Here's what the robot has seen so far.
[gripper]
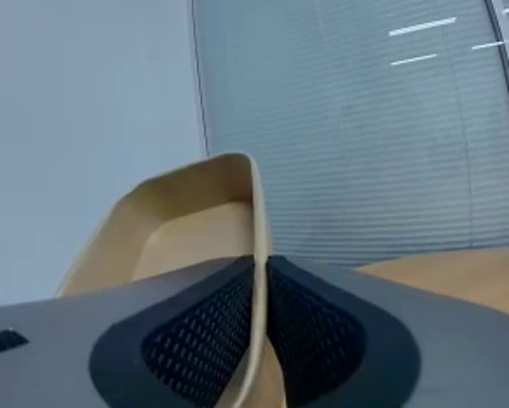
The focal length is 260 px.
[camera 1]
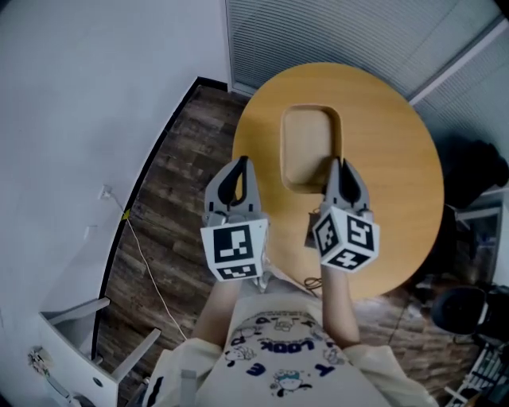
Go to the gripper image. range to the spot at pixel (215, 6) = 31.2 inches.
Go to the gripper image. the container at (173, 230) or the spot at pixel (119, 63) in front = The container at (173, 230).
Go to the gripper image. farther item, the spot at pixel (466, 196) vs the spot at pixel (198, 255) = The spot at pixel (466, 196).
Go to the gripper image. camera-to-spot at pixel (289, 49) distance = 28.4 inches.
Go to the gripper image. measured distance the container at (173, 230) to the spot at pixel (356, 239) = 28.6 inches.
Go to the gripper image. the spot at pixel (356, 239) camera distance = 31.7 inches.
